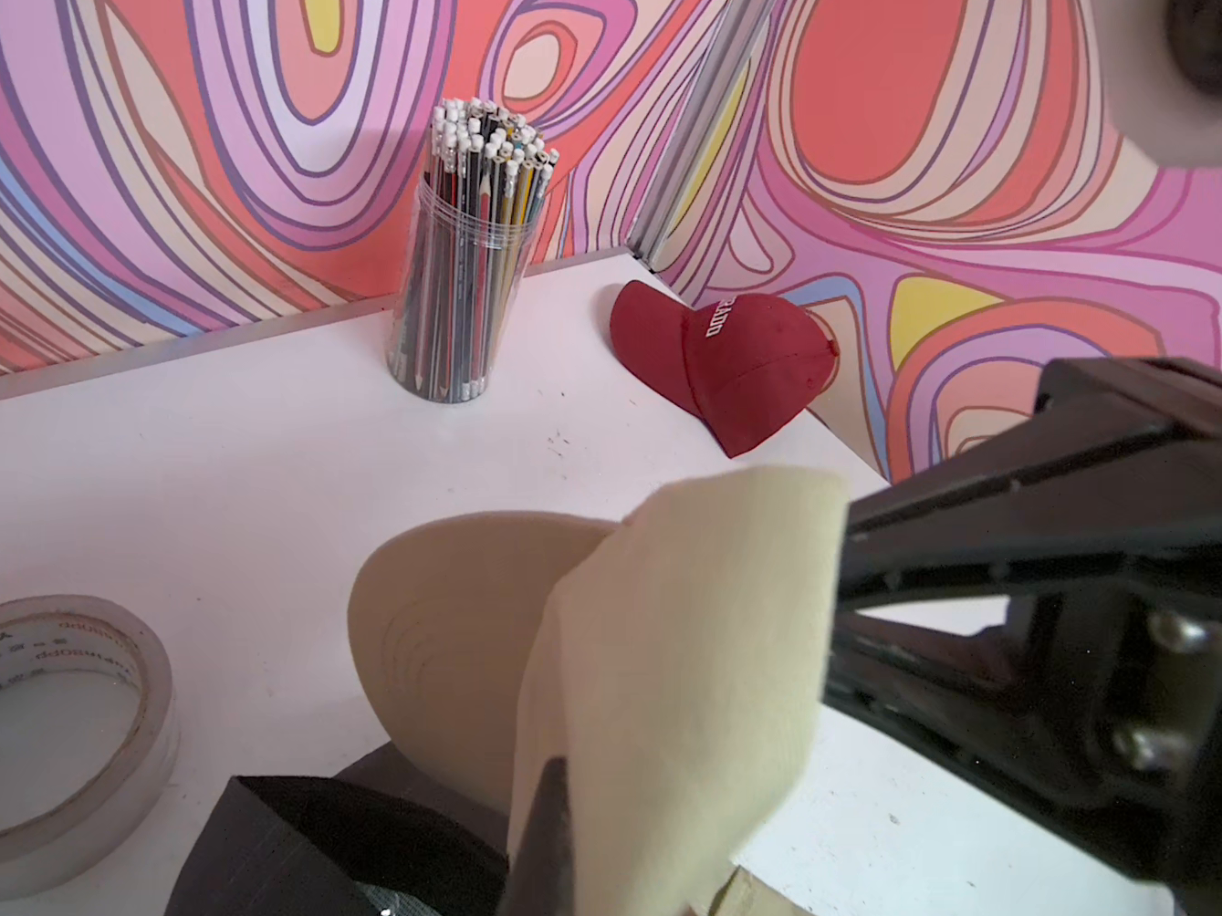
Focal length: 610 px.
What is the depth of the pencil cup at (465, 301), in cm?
43.3
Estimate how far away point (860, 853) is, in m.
0.366
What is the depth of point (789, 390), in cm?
55.7
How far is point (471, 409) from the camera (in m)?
0.500
